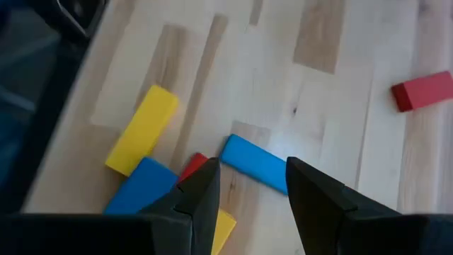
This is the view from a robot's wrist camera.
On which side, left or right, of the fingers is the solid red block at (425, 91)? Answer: Right, I think.
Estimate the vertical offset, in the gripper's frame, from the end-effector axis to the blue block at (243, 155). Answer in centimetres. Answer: The gripper should go 3.2 cm down.
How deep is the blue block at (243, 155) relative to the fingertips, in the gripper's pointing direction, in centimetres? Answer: Looks like 7.7 cm.
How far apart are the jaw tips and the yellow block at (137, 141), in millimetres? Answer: It's 111 mm.
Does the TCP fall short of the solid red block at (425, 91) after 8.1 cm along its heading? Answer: Yes.
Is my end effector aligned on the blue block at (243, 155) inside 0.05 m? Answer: Yes.
